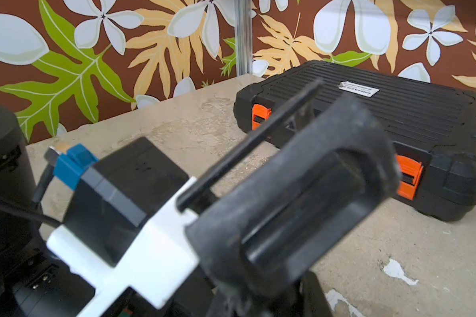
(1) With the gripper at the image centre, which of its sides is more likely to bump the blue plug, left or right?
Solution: left
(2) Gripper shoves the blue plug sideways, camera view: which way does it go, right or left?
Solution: left
